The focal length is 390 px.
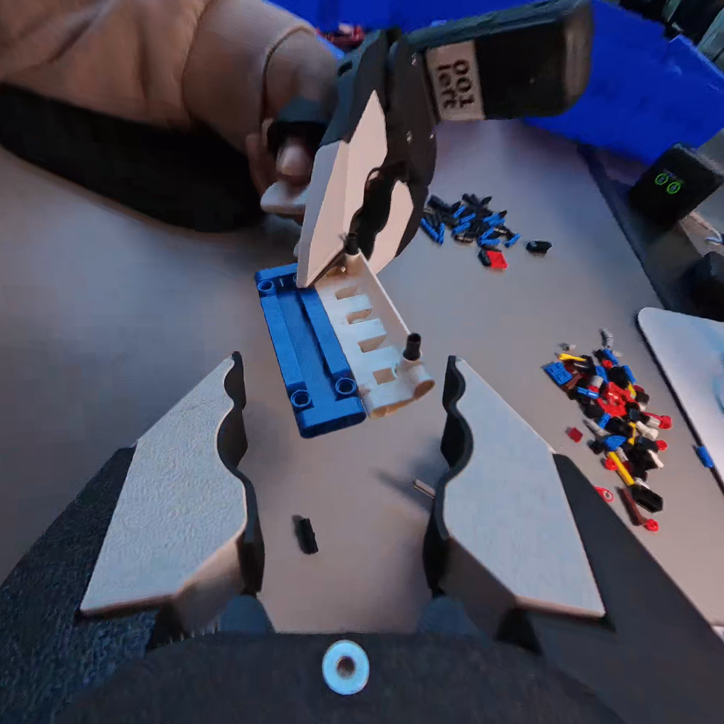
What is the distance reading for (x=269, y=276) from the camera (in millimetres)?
170

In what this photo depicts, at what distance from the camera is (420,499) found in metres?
0.211

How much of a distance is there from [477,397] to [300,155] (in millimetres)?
161

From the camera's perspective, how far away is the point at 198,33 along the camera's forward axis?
25.8cm

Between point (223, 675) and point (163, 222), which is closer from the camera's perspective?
point (223, 675)

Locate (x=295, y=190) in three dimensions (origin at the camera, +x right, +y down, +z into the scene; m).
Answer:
(-0.034, -0.083, 0.202)

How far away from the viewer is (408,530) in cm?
19.8

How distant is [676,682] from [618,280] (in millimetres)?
437

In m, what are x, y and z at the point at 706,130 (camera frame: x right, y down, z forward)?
(0.469, -0.311, 0.583)

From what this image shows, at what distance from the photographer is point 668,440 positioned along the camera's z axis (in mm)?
301

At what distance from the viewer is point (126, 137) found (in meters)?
0.274

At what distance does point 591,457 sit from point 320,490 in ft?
0.625

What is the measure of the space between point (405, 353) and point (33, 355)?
0.187 m

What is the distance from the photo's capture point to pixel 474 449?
9.0cm

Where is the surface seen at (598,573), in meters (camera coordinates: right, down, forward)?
(0.039, 0.035, 0.063)

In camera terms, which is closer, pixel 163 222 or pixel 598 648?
pixel 598 648

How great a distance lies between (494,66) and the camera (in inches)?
8.52

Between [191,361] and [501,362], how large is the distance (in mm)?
211

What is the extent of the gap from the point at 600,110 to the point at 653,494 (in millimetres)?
518

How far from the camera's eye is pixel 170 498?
0.074 meters
